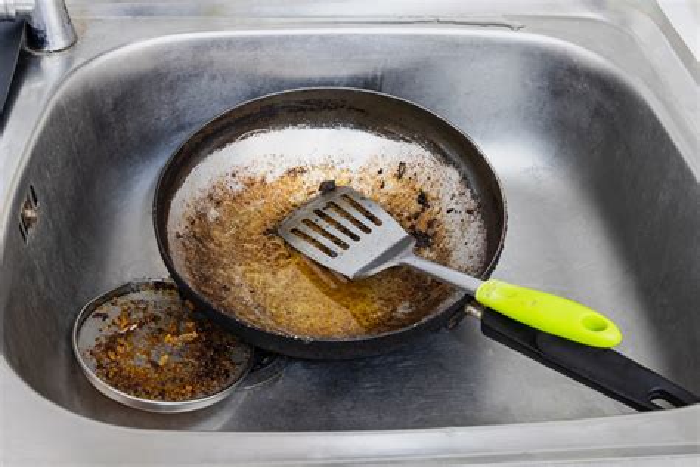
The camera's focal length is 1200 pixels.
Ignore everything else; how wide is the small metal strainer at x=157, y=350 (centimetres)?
Something like 13.4 centimetres.
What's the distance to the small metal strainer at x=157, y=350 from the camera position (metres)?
It's roughly 0.916 metres from the lens.
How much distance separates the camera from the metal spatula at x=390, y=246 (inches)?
I'd estimate 37.1 inches.
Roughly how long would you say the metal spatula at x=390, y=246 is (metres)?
Approximately 0.277 metres.
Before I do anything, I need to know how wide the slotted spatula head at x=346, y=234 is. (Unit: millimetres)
Something like 65 millimetres.
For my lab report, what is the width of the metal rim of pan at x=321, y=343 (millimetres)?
Somewhere near 244 millimetres.
